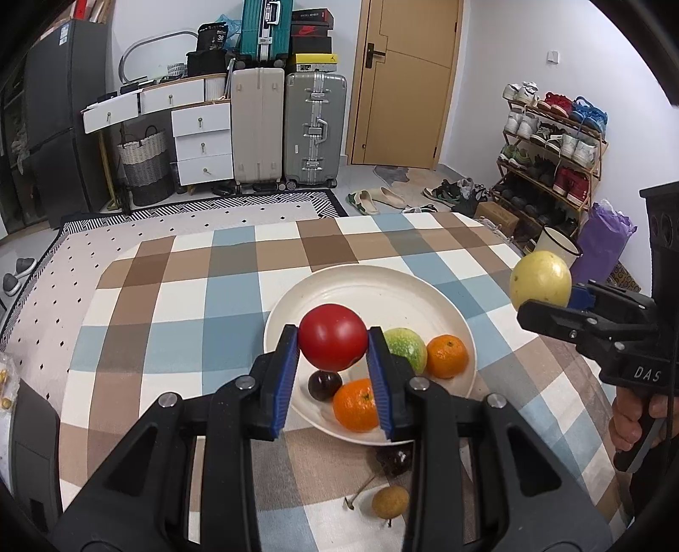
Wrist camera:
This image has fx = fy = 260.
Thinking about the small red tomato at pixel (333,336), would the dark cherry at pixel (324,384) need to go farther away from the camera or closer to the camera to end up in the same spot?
Closer

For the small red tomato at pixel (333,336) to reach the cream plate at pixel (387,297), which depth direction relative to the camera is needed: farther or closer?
Farther

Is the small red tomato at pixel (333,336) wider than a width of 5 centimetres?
Nope

